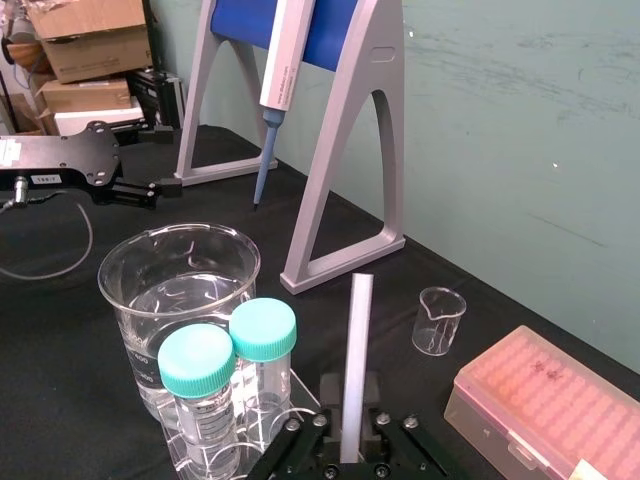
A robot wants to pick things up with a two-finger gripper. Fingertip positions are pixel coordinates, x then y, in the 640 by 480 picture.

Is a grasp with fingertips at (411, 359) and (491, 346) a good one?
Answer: No

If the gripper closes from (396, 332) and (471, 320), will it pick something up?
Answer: Yes

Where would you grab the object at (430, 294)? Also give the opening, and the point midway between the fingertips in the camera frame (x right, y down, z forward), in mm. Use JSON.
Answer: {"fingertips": [[401, 314], [468, 338]], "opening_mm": 60, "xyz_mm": [98, 71, 349]}

